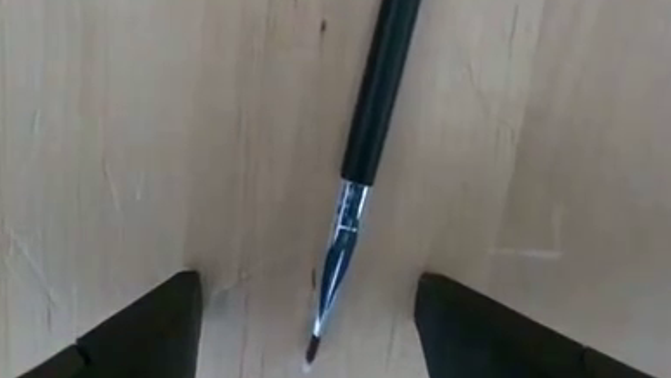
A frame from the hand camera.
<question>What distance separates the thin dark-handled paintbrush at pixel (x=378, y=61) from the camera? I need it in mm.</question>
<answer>83 mm</answer>
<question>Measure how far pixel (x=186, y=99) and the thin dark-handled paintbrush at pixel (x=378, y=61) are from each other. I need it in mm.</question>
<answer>29 mm</answer>
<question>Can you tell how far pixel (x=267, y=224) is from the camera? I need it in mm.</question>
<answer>90 mm</answer>
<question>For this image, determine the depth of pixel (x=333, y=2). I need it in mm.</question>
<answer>81 mm</answer>
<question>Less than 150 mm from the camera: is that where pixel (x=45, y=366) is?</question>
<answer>yes</answer>
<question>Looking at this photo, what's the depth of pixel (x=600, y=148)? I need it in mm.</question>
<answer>92 mm</answer>
